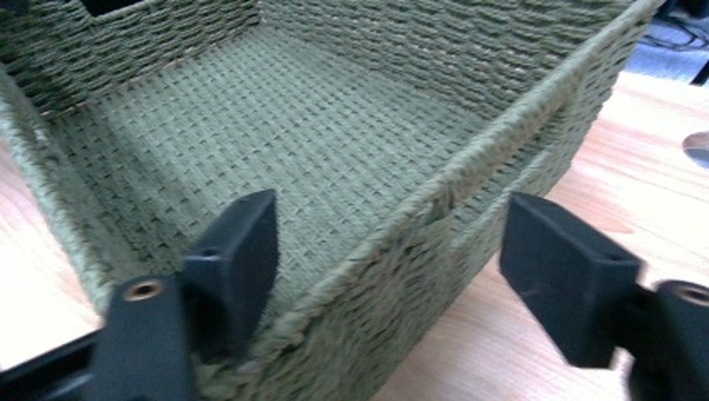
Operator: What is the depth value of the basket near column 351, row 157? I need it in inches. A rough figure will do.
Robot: The basket near column 351, row 157 sits about 11 inches away.
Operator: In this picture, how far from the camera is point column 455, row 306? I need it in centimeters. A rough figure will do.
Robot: Close to 20 centimeters.
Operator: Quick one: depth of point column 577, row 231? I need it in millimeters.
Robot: Maybe 77 millimeters.
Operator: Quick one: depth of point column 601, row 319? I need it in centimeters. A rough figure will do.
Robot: 7 centimeters, roughly.
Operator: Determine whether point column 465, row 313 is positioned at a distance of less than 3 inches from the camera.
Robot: No
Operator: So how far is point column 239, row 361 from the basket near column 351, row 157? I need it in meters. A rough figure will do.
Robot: Just about 0.22 meters.
